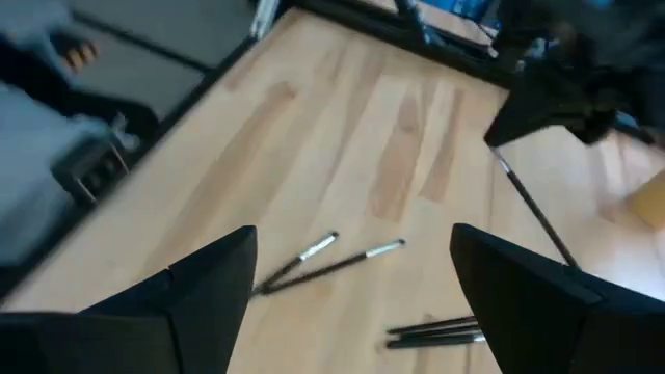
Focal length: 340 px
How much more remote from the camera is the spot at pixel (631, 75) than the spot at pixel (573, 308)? roughly 7.5 inches
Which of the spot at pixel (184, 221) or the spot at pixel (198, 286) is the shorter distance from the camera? the spot at pixel (198, 286)
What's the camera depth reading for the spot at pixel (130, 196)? roughly 13.0 inches
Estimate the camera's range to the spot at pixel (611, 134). roughly 20.8 inches
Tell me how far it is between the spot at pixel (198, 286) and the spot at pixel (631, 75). roughly 13.1 inches
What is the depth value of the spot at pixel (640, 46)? roughly 9.7 inches
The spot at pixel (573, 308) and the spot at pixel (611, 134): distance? roughly 24.4 inches
